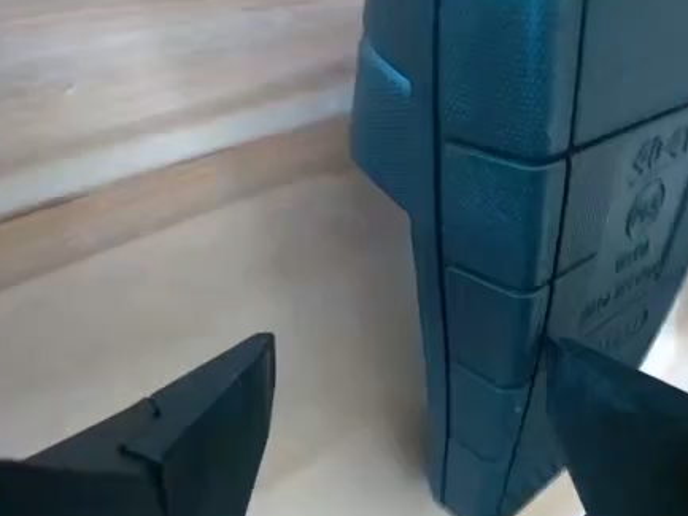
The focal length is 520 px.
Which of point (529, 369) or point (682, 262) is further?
point (682, 262)

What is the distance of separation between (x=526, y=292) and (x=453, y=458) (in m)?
0.07

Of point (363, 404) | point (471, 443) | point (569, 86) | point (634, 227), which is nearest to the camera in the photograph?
point (569, 86)

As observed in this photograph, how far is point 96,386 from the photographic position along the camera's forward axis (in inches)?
4.38

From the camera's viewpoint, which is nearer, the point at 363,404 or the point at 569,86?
the point at 569,86

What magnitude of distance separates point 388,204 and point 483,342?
0.06 metres

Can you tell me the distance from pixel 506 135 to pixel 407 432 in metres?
0.12

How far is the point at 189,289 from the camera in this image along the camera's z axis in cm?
11.8

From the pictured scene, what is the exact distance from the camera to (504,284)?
8.9cm

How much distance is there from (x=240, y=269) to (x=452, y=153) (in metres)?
0.06

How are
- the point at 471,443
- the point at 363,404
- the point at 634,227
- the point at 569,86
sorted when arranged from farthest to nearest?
the point at 363,404
the point at 471,443
the point at 634,227
the point at 569,86

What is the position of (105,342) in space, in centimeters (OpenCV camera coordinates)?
(-5.0, 1.8, 11.1)

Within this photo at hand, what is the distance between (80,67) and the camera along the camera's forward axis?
0.10 m

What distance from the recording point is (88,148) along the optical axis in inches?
4.00

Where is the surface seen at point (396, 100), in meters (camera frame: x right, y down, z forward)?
(0.009, -0.026, 0.085)

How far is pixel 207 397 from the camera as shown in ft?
0.25

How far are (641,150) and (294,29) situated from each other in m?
0.08

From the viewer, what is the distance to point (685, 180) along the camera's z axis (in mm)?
104

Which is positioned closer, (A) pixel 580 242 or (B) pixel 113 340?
(A) pixel 580 242

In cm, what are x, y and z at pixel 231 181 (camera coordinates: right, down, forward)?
(-2.5, -1.7, 11.9)

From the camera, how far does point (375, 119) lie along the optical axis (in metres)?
0.09

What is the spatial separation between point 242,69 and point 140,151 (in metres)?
0.03

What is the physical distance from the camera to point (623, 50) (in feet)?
0.24
